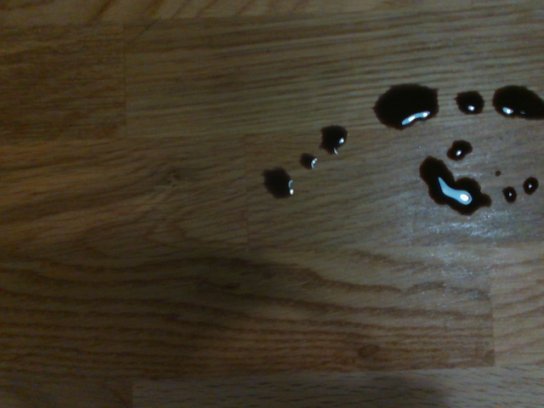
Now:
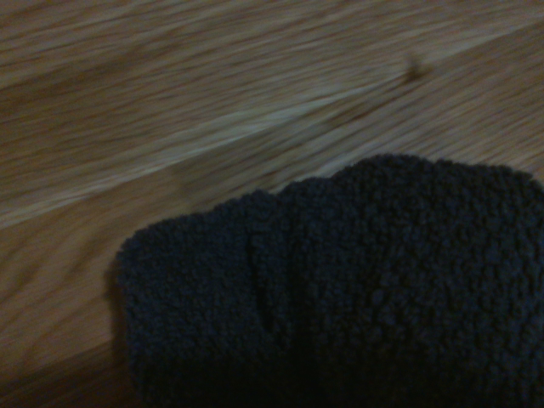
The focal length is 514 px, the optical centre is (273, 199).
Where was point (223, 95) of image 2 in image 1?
out of view
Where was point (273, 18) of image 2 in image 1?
out of view
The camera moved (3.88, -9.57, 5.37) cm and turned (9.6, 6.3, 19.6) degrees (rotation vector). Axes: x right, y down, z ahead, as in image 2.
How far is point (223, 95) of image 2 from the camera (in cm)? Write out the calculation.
In image 1: out of view, so can't triangulate
Estimated depth ≈ 18.4 cm
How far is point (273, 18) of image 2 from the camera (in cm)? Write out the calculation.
In image 1: out of view, so can't triangulate
Estimated depth ≈ 19.2 cm
